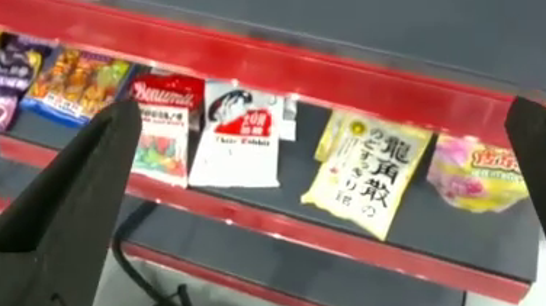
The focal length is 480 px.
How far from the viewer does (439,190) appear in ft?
2.386

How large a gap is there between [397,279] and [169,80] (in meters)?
0.669

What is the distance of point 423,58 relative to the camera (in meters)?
0.313

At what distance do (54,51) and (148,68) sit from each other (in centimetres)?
18.6

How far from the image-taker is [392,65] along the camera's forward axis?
31.5 cm

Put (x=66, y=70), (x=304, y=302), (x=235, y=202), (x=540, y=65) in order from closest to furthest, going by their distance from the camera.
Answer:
(x=540, y=65)
(x=235, y=202)
(x=66, y=70)
(x=304, y=302)

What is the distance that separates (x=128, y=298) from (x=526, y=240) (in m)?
0.928

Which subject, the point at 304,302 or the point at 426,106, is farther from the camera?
the point at 304,302

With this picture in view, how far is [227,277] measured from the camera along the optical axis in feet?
3.687

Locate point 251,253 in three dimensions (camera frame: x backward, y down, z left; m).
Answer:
(-1.130, 0.232, 0.049)

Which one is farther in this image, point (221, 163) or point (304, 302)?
point (304, 302)

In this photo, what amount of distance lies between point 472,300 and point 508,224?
558mm

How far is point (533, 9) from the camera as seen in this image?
32.8 centimetres

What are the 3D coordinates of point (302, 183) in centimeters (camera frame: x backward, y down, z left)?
(-74.1, 4.7, -4.6)

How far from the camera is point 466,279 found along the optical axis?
69.1 cm

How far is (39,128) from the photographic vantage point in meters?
0.822

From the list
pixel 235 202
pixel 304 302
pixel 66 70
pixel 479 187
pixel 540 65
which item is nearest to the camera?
pixel 540 65

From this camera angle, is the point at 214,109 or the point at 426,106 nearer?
the point at 426,106

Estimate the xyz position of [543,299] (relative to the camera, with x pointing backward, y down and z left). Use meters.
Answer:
(-1.169, 0.357, -0.659)

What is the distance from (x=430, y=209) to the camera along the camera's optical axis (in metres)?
0.716

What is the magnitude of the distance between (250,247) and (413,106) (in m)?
0.861

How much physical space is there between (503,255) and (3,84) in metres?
0.861

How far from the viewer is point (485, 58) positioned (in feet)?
1.015
